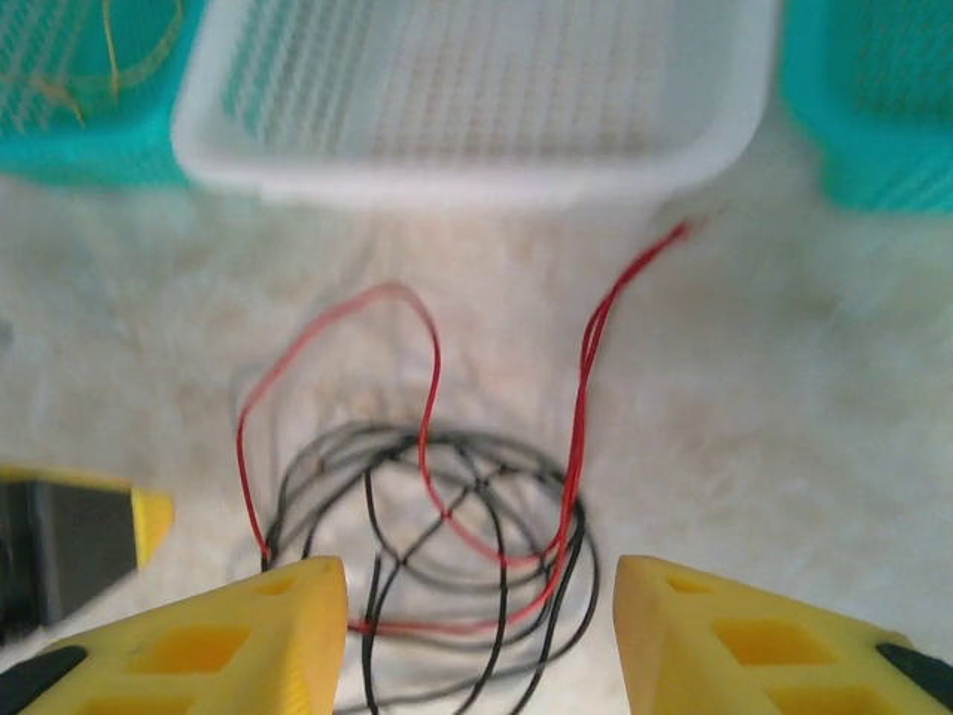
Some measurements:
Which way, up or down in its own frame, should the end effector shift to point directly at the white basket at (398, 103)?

up

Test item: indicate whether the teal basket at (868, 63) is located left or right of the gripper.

right

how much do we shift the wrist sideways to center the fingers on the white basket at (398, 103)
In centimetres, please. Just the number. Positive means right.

-4.9

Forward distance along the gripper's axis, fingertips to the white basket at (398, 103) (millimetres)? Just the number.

340

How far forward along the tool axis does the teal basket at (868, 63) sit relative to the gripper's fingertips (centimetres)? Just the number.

26.6

